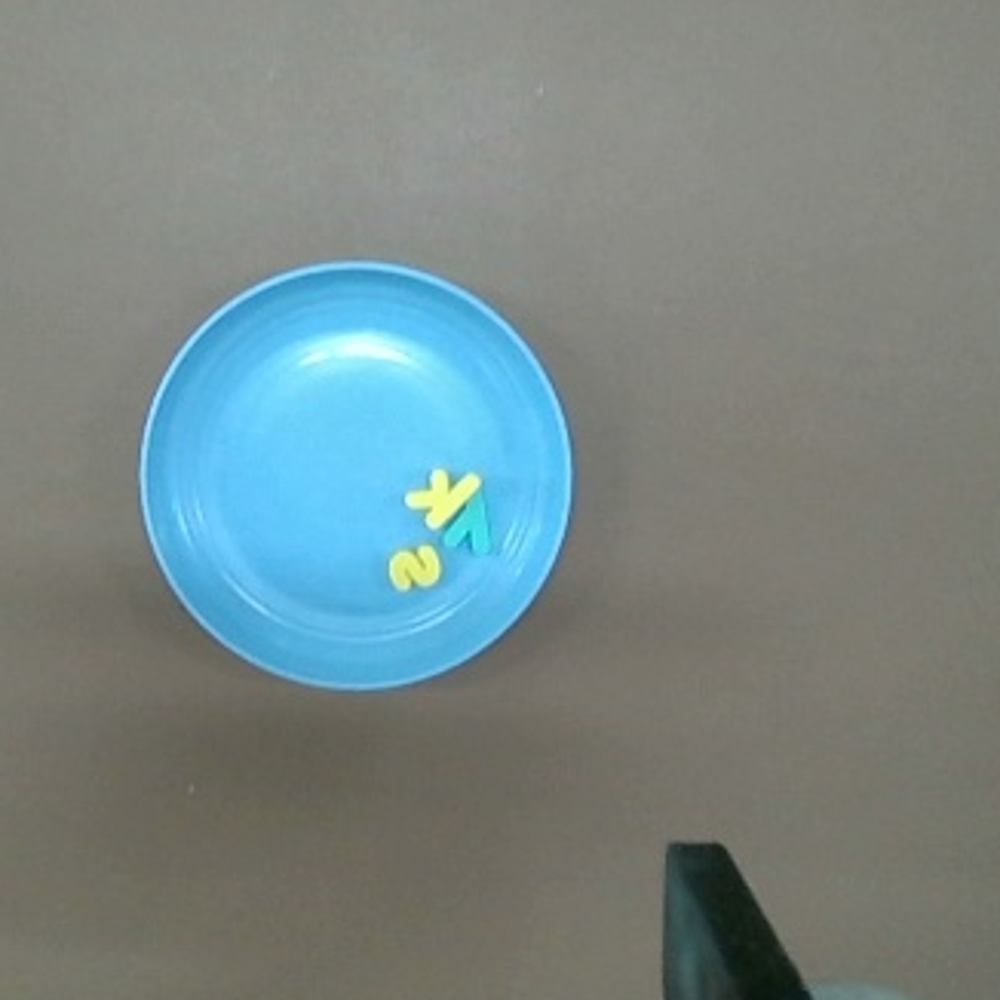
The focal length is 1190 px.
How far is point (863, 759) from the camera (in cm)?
58.3
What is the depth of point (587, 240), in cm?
56.0
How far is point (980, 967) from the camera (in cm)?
59.3
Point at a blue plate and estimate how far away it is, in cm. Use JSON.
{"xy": [345, 384], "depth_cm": 55.9}
